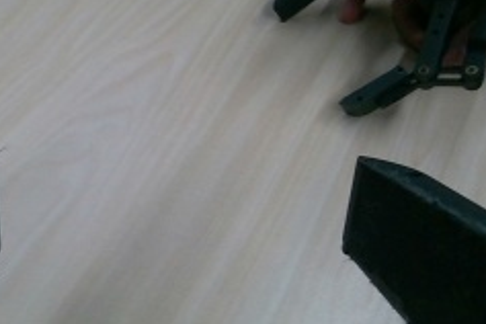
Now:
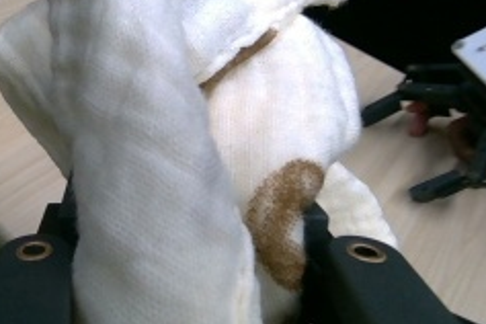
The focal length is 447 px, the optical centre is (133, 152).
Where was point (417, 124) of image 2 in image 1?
[350, 5]
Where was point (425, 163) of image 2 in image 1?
[363, 60]
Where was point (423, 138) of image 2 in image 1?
[360, 25]
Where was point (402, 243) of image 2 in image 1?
[336, 173]
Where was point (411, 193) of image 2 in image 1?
[343, 106]
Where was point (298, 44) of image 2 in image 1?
out of view
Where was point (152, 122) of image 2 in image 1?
out of view
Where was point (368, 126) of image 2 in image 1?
[286, 19]
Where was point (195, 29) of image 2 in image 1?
out of view
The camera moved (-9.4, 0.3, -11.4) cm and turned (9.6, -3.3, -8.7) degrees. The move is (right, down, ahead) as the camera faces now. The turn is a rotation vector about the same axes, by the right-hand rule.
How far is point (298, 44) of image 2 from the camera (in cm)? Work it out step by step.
In image 1: out of view, so can't triangulate
Depth ≈ 8.9 cm
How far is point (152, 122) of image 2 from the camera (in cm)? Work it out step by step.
In image 1: out of view, so can't triangulate
Depth ≈ 6.3 cm
